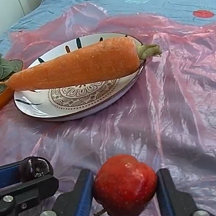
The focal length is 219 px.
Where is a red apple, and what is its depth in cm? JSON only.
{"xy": [125, 185], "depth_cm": 10.2}
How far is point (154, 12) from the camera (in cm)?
40.1
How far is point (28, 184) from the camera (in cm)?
14.1
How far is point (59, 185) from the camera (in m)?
0.173
